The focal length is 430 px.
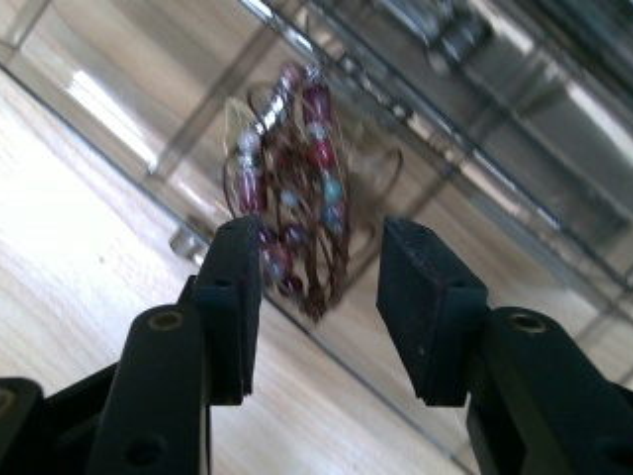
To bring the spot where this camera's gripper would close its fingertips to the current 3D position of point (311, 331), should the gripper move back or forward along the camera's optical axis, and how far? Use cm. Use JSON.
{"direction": "forward", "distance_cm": 7.0}

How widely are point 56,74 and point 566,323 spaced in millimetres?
240

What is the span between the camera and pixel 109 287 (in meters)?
0.178

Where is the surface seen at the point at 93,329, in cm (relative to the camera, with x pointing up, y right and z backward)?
(-4.0, -9.6, -17.9)

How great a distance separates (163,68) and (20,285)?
11.2 cm

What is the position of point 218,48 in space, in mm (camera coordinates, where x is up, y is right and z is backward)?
(79, -41, -177)

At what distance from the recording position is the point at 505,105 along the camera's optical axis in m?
0.182

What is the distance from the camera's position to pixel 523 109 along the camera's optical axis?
0.598 ft

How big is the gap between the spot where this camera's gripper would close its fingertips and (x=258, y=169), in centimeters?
5.1

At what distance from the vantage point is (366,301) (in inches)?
7.22

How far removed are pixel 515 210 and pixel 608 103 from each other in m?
0.057

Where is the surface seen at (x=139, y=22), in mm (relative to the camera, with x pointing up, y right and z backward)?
(90, -75, -175)

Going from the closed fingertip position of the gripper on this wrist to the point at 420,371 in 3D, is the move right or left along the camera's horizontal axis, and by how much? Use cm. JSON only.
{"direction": "right", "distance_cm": 1.9}

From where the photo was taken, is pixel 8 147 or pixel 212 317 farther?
pixel 8 147

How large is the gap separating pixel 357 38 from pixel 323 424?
0.163 metres

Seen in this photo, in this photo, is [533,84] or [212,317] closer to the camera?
[212,317]

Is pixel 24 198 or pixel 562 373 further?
pixel 24 198

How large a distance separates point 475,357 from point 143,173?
15.0cm

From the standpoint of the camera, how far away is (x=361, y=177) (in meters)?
0.181

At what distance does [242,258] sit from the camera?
86 millimetres

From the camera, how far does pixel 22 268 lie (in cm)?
17.7

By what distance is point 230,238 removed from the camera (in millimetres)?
94

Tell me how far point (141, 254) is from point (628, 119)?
8.23 inches

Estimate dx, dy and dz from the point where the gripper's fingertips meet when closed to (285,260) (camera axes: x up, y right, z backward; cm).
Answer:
(-0.1, -1.1, -3.5)

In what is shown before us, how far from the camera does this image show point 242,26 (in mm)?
177
